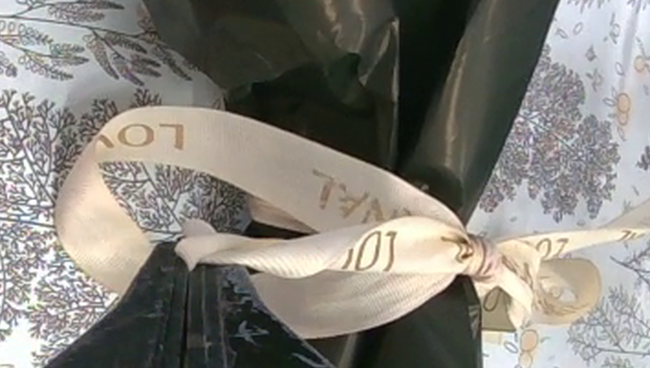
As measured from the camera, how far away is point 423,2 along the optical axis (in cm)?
19.3

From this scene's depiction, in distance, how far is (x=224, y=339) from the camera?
0.09 m

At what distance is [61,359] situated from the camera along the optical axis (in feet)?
0.28

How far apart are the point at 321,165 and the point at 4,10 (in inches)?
4.71

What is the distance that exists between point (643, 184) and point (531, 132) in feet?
0.31

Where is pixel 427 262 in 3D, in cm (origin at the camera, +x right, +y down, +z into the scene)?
(2.3, 1.8, 18.7)

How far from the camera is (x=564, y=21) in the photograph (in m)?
0.39

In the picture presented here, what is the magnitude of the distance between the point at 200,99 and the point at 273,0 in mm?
110

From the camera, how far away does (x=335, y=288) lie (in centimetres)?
18.2

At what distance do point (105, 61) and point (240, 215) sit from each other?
0.07 m

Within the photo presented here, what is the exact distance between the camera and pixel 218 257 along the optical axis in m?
0.13

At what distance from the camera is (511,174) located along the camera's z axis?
1.242ft

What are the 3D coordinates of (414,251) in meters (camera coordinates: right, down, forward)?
(0.019, 0.015, 0.182)

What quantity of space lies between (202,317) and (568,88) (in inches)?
13.03

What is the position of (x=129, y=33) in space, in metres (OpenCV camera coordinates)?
(-0.066, -0.050, 0.256)

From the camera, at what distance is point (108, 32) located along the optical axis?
251 millimetres

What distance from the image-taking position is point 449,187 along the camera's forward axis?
0.19 meters
